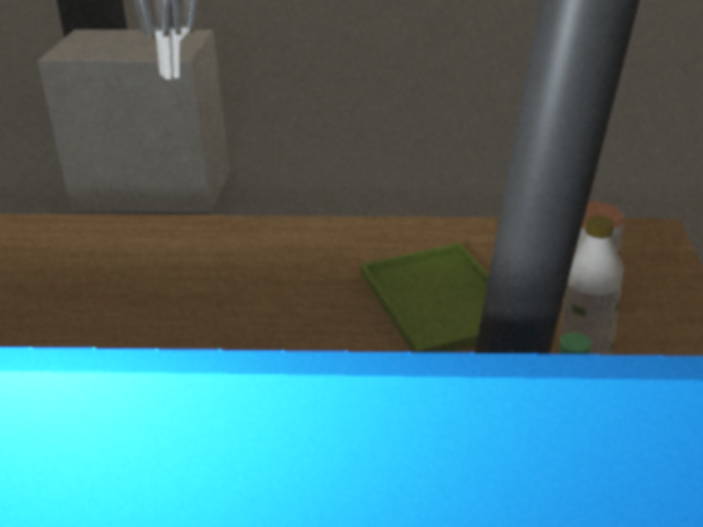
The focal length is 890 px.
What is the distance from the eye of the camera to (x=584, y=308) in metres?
0.996

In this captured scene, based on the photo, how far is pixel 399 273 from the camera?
123.9 cm

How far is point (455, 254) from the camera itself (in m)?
1.277

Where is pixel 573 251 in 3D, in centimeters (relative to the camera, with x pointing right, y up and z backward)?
(15.2, 0.8, -59.9)

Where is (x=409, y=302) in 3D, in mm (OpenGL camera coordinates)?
(78, -51, -1179)

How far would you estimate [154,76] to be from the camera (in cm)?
282.0

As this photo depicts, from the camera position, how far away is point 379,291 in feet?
3.874

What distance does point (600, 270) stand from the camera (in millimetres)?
971

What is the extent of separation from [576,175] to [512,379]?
15.9cm

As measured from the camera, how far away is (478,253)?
1283mm

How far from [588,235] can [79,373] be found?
0.643 meters

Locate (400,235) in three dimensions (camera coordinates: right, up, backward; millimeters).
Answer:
(75, 43, -1336)

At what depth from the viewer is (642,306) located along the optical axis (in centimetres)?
115.2

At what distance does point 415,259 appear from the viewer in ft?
4.137
